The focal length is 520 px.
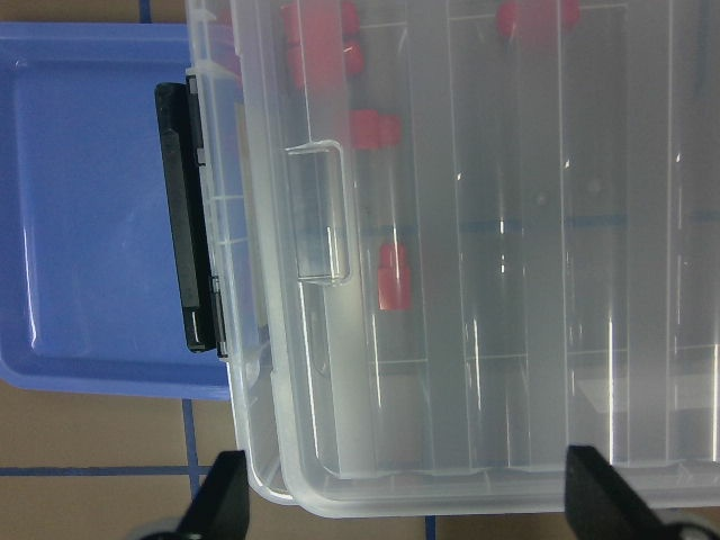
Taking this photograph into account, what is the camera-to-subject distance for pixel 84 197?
49.1 cm

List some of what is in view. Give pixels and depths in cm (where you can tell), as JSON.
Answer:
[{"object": "latch", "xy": [186, 213], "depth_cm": 33.7}, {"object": "red block", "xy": [393, 276]}]

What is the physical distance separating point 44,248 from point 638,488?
52.7cm

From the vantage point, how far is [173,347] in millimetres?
508

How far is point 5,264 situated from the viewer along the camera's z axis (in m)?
0.488

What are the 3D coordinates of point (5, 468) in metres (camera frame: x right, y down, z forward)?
(-0.375, 0.206, 0.544)

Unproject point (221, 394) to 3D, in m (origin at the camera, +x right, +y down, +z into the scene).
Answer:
(-0.133, 0.114, 0.488)

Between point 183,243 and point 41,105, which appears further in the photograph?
point 41,105

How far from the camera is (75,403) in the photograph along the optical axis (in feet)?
1.725

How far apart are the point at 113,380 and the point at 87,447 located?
9.6 cm

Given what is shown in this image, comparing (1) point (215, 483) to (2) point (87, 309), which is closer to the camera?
(1) point (215, 483)

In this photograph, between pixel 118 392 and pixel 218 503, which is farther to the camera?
pixel 118 392

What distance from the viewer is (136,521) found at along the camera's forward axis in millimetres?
546

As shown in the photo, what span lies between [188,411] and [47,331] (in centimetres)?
15.9

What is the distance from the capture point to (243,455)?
0.142 m

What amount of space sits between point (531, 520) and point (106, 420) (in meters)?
0.434

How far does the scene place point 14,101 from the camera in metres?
0.479

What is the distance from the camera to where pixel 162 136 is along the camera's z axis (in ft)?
1.090
